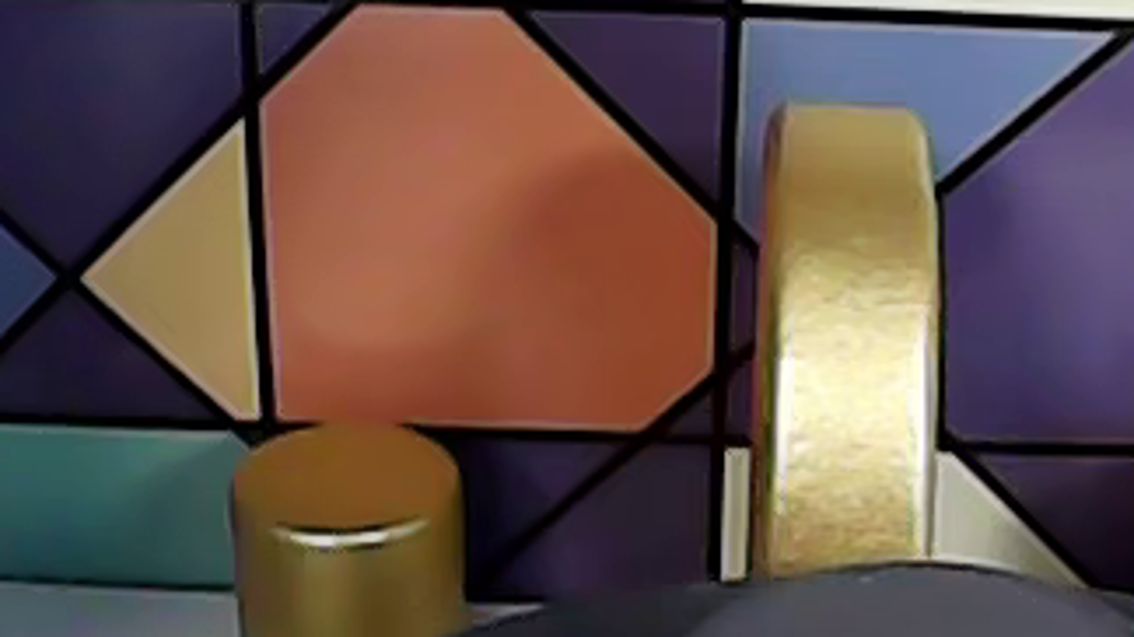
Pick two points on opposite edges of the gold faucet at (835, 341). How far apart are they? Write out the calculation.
True size ≈ 1.6 cm
Edge pixels: (758, 339), (940, 344)
Size in pixels = sqrt((940 - 758)^2 + (344 - 339)^2) = 182 px
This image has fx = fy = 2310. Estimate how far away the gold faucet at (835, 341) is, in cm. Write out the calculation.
Depth = focal length * true size / size in pixels = 2310 * 1.6 / 182 = 20.3 cm
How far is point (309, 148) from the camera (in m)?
0.28
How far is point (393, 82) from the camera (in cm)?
27.5
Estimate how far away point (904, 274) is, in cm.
20.6
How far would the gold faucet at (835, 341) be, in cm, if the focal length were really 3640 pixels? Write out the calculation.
Depth = focal length * true size / size in pixels = 3640 * 1.6 / 182 = 32.0 cm
